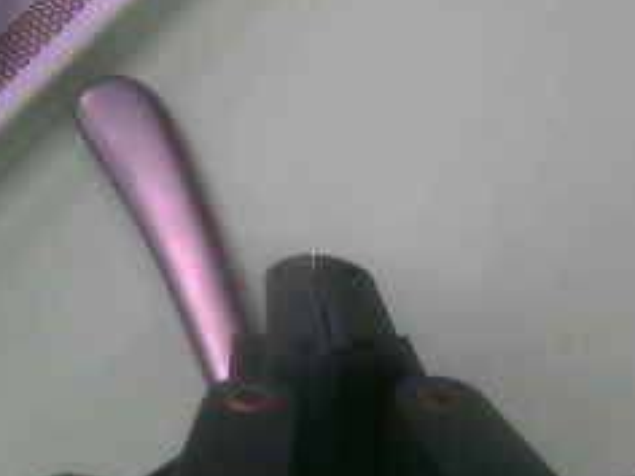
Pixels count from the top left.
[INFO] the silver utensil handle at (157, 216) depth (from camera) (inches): 4.5
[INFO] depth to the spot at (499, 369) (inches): 4.5
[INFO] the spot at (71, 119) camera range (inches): 4.8
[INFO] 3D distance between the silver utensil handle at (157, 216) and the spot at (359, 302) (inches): 1.9
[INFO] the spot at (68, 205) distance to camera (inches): 4.7
